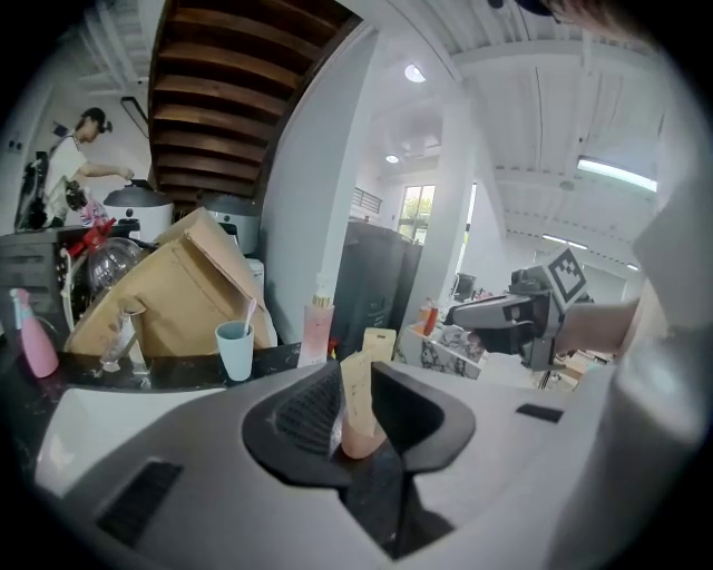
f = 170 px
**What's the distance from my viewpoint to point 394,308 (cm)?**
135.9

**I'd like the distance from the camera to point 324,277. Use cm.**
36.7

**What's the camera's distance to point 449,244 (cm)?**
112.7

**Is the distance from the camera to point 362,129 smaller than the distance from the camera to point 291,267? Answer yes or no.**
Yes

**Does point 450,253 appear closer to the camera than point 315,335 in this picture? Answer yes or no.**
No

